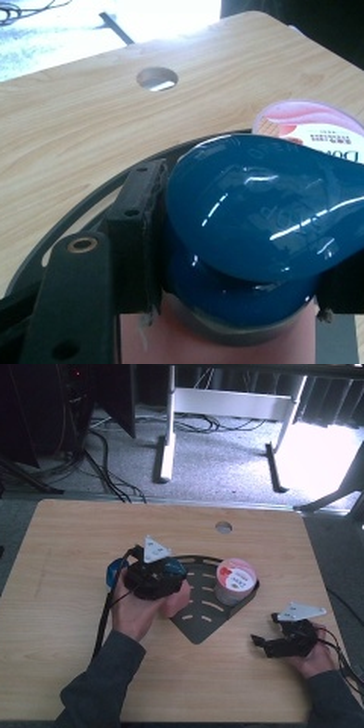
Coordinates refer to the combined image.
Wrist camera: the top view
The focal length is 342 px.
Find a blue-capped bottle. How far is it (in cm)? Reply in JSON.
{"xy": [259, 217], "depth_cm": 6.8}
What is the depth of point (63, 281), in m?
0.06
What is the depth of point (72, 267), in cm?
6.5
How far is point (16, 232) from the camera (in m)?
0.27
